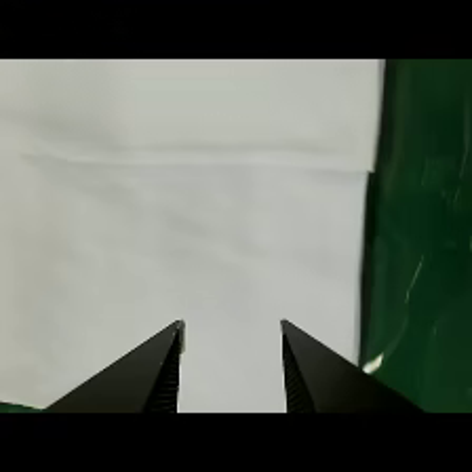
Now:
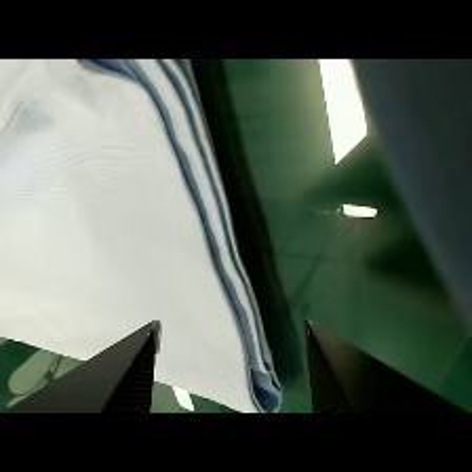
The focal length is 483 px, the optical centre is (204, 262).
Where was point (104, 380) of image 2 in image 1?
on the gripper
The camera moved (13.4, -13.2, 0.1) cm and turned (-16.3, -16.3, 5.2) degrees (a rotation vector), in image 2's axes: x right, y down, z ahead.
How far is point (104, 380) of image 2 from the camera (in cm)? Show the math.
Same point in image 1: it moves with the camera, so can't triangulate
Estimated depth: about 12.1 cm
